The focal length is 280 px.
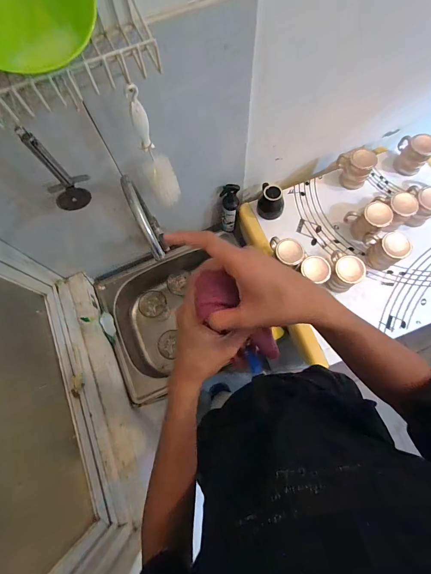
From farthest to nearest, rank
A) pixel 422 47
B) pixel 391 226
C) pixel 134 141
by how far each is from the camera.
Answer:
pixel 422 47 > pixel 391 226 > pixel 134 141

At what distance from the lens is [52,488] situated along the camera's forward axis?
0.514 metres

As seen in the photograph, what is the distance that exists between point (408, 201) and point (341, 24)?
52.6 centimetres

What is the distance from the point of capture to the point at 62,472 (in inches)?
21.98

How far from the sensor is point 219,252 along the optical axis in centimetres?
27.5

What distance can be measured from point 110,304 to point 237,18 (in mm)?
743

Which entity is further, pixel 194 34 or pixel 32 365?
pixel 32 365

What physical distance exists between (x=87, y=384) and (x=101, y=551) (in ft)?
1.130

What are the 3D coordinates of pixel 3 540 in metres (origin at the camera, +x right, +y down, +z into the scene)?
(-0.298, 0.357, 0.397)

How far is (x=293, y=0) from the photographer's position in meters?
0.815

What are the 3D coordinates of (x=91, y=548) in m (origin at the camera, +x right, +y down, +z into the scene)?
(-0.238, 0.504, 0.543)

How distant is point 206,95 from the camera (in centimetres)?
52.6

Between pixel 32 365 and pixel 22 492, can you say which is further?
pixel 32 365

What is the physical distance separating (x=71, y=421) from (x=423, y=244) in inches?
40.90

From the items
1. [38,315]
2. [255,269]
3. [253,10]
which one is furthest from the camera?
[38,315]

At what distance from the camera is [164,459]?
0.371 meters

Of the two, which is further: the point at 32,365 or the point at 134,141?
the point at 32,365

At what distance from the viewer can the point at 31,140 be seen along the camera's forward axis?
0.406 meters

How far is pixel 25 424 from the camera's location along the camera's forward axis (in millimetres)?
520

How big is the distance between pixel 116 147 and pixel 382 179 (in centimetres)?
77.5

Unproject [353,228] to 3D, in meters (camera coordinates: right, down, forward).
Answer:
(0.399, -0.170, 0.812)

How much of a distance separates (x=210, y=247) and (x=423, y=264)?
776 mm

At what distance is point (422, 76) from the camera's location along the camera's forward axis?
1556 mm
